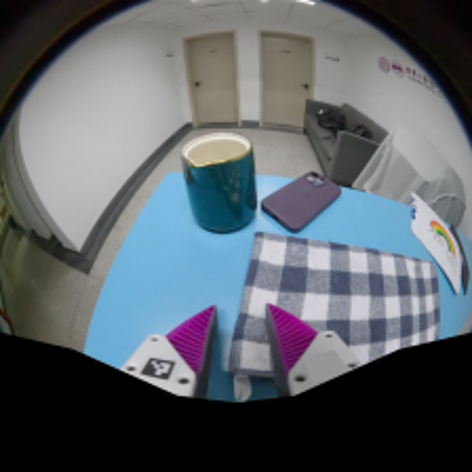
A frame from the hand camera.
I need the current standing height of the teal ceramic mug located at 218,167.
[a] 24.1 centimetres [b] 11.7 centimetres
[b]
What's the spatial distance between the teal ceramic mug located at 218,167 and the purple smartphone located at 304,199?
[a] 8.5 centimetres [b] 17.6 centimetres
[b]
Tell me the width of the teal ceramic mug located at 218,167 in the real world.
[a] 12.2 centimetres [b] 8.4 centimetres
[b]
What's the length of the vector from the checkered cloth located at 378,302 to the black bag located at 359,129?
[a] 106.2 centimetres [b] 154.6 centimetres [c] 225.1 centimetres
[c]
